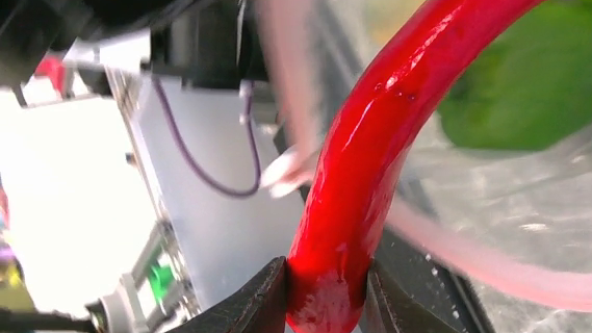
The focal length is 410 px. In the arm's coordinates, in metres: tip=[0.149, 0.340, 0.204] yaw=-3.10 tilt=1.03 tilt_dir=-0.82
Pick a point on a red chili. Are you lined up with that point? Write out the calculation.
Red chili: at (474, 6)
Going straight down, the gripper lands at: (543, 210)
Error right in the image ≈ 0.062 m (as if seen from straight overhead; perspective puts the point's pixel left of the landing spot)
Error up in the image ≈ 0.072 m
Image right, in the arm's axes = (cos(yaw), sin(yaw)) = (cos(-3.10), sin(-3.10)) = (-0.999, -0.042)
Image up, in the arm's axes = (-sin(yaw), cos(yaw)) = (0.042, -0.999)
Move = error right × image right + error up × image up = 0.062 × (-0.999, -0.042) + 0.072 × (0.042, -0.999) = (-0.059, -0.075) m
Target = tip + move = (0.149, 0.340) + (-0.059, -0.075) = (0.090, 0.265) m
Distance to move = √((-0.059)² + (-0.075)²) = 0.095 m
Lined up (within 0.02 m)? 0.095 ≥ 0.02, so no
